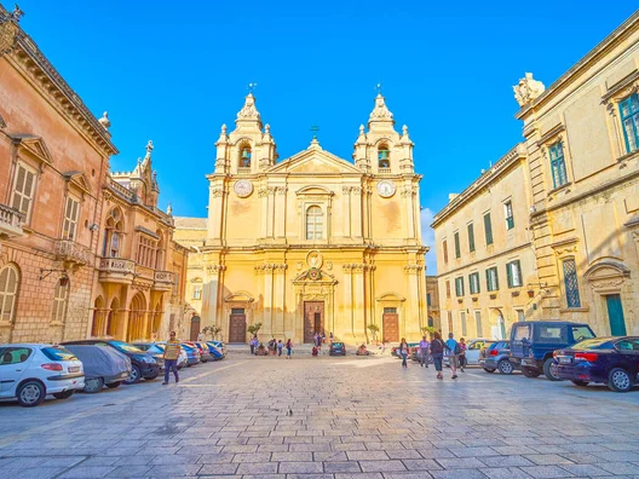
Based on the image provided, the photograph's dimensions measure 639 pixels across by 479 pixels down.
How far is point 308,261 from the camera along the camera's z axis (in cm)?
3374

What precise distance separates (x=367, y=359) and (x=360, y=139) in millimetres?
22533

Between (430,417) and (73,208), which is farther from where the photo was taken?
(73,208)

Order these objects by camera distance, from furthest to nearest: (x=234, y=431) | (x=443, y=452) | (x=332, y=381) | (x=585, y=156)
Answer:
(x=585, y=156), (x=332, y=381), (x=234, y=431), (x=443, y=452)

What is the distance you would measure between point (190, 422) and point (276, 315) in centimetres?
2629

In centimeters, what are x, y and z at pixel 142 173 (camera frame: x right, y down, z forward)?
(-1058, -394, 2353)

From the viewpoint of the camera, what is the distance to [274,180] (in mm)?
35536

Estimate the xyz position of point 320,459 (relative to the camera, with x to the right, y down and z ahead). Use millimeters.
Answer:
(8, 2523, 4497)

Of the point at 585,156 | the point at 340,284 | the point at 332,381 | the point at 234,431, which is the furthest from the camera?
the point at 340,284

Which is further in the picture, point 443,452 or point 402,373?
point 402,373

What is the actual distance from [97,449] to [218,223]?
31238 mm

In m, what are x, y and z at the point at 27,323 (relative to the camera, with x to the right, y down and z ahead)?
(-9.89, 2.85, 13.41)

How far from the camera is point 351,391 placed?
9.98 meters

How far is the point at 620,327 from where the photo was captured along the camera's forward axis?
42.8 ft

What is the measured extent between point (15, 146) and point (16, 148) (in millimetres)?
47

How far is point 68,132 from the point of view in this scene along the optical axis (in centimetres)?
1627

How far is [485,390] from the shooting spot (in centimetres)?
994

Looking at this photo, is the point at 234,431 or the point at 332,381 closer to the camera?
the point at 234,431

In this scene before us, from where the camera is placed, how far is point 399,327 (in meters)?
33.0

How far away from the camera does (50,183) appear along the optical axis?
1482 centimetres

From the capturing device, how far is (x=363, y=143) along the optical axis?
3787 centimetres

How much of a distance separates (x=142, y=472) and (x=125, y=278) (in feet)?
54.6

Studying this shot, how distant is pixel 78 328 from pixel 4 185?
6.87 metres
